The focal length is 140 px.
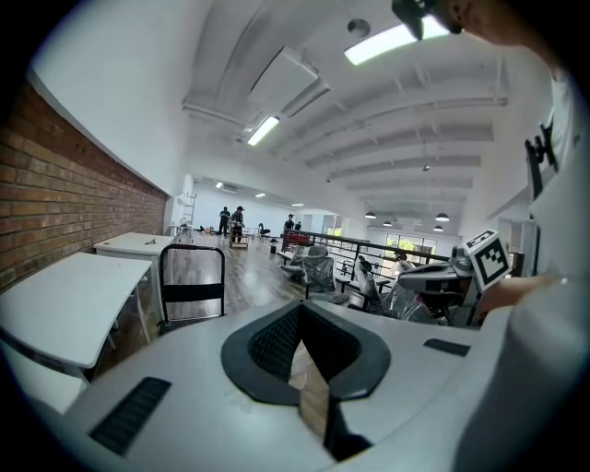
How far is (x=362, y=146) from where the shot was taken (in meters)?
3.316

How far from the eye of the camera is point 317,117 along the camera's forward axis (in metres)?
2.442

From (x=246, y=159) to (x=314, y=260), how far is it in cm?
363.6

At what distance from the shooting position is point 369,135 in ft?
9.093

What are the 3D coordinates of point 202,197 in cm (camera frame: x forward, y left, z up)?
(547.2, 425.4, 169.1)

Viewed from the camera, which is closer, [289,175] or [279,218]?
[289,175]

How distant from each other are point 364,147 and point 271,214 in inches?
175.08

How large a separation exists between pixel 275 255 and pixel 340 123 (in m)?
4.275

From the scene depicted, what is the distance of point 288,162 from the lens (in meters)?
4.616

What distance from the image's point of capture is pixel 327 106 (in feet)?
6.856

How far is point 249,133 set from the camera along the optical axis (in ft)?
8.426

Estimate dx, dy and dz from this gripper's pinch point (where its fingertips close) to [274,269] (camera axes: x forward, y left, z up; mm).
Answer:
(3230, 566, -792)

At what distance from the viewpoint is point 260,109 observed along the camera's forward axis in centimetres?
161.4

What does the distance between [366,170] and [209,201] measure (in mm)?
6604

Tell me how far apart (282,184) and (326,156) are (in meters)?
1.796

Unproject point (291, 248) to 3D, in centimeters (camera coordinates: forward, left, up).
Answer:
(527.5, 20.0, -50.3)

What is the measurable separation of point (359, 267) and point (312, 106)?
3045 millimetres

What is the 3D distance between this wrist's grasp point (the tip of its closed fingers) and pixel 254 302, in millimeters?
1958

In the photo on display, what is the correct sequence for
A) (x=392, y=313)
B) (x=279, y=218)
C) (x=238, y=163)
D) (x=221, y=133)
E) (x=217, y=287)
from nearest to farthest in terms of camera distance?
(x=217, y=287), (x=392, y=313), (x=221, y=133), (x=238, y=163), (x=279, y=218)

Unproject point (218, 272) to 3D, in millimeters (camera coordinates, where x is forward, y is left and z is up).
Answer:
(2506, 1544, -737)

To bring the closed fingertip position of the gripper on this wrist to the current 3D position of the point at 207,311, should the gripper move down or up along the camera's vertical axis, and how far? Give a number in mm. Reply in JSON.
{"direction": "down", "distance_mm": 823}

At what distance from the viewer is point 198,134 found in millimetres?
2772

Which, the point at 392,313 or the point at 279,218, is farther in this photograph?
the point at 279,218

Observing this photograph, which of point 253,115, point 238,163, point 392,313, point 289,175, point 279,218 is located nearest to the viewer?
point 392,313

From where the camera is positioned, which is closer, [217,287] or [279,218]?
[217,287]

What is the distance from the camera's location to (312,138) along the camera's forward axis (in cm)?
319.4

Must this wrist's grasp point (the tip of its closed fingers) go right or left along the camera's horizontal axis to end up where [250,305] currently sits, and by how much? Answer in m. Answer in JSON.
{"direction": "left", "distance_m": 0.619}
